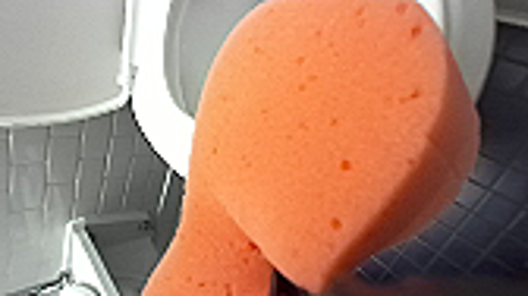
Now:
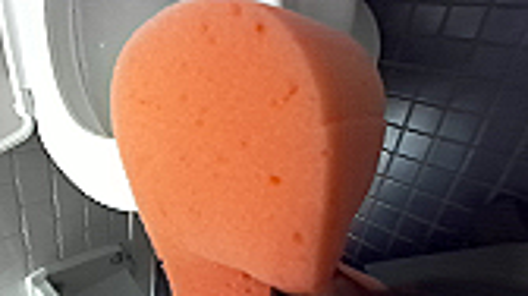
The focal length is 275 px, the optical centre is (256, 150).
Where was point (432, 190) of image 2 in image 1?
[474, 237]
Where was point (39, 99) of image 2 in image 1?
[142, 75]
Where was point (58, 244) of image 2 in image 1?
[99, 200]
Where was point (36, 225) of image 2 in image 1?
[87, 178]
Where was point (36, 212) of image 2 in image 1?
[90, 167]
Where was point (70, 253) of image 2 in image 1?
[107, 211]
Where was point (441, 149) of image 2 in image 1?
[494, 201]
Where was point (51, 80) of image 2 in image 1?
[160, 61]
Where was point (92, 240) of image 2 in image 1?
[128, 204]
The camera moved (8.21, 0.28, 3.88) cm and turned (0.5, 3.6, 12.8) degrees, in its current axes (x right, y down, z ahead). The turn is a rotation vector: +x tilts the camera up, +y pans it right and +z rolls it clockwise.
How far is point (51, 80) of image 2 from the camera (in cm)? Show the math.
In image 1: (160, 61)
Lens distortion: small
Without the rotation = (160, 61) rotated by (-0.5, -3.6, -12.8) degrees = (123, 87)
Parallax in x = 123 - 51 = 72 px
Pixels from centre = 123 - 256 = -133 px
Depth = (focal length × move right - pixels from centre × move ahead) / parallax = (275 × 8.21 - (-133) × 3.88) / 72 = (2257.75 - (-516.04)) / 72 = 2773.79 / 72 = 38.5 cm
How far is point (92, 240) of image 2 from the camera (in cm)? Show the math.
In image 1: (128, 204)
Lens distortion: small
Without the rotation = (128, 204) rotated by (-0.5, -3.6, -12.8) degrees = (122, 238)
Parallax in x = 122 - 92 = 30 px
Pixels from centre = 122 - 256 = -134 px
Depth = (focal length × move right - pixels from centre × move ahead) / parallax = (275 × 8.21 - (-134) × 3.88) / 30 = (2257.75 - (-519.92)) / 30 = 2777.67 / 30 = 92.6 cm
